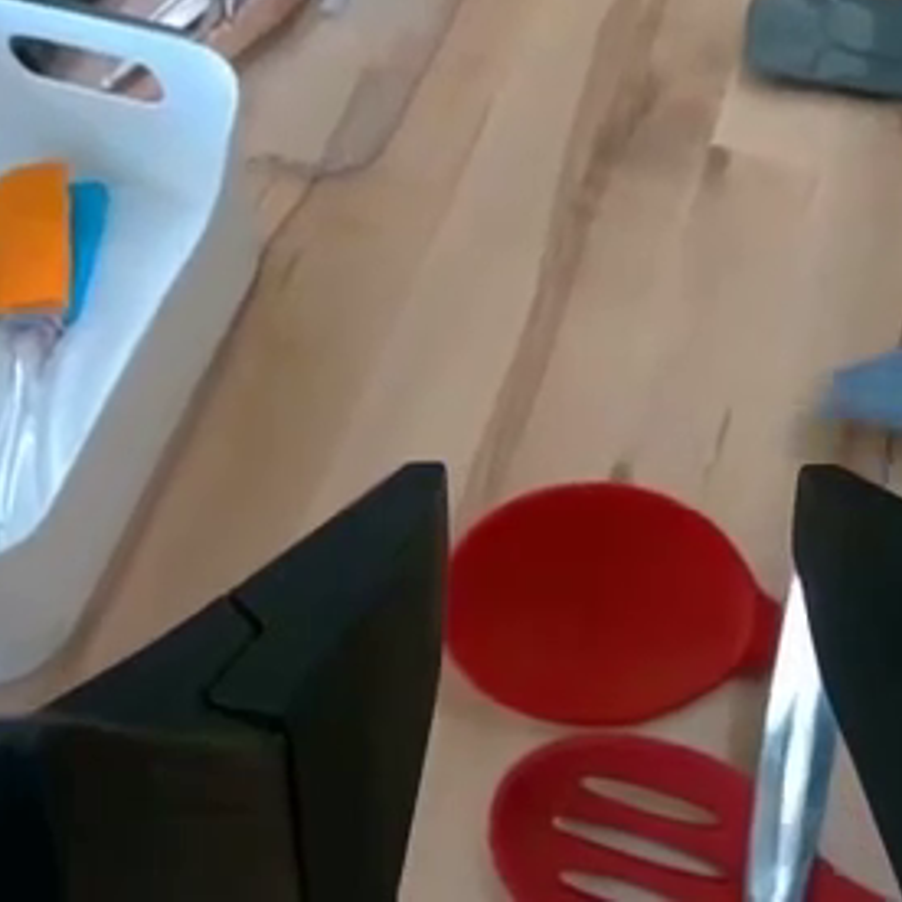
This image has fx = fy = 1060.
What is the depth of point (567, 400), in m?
0.361
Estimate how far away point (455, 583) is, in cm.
27.9
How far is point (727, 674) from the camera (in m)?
0.306
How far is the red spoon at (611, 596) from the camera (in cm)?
30.7
